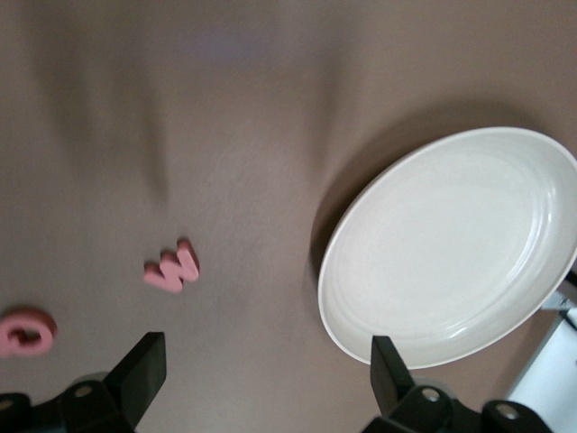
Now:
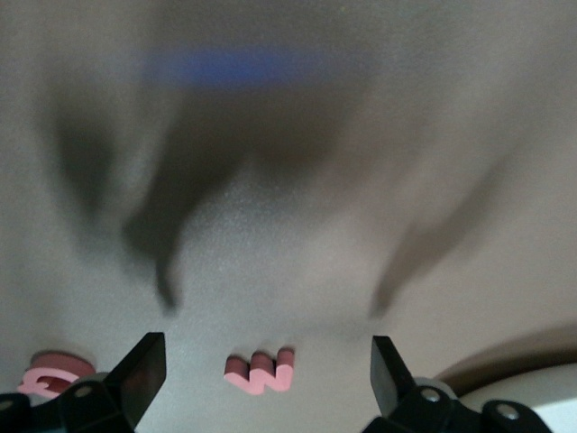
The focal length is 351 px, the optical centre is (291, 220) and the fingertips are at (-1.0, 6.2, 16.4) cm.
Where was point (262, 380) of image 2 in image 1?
[174, 271]
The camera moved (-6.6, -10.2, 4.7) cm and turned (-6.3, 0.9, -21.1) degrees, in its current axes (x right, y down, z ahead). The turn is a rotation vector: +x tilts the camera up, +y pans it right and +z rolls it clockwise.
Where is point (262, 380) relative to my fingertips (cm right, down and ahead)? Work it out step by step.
Match in image 1: (174, 271)
Lens distortion: small
Corrected for the turn = (174, 271) rotated by (6.3, -0.9, 21.1) degrees = (165, 187)
Disparity in y = 187 - 380 = -193 px
Pixels from centre = 187 - 220 = -33 px
Depth = (focal length * move down - pixels from centre * move ahead) / disparity = (351 * (-10.2) - (-33) * 4.7) / (-193) = (-3580.2 - (-155.1)) / (-193) = -3425.1 / (-193) = 17.7 cm
Right of the camera = (x - centre x) * depth / focal length = (262 - 291) * 17.7 / 351 = -1.5 cm
Down from the camera = (y - centre y) * depth / focal length = (380 - 220) * 17.7 / 351 = 8.1 cm
From the fingertips = (right, down, depth) - fingertips = (-1.5, 8.1, 17.7) - (-1.0, 6.2, 16.4) = (-0.5, 1.9, 1.3) cm
If I closed now, would that point be between the fingertips? no
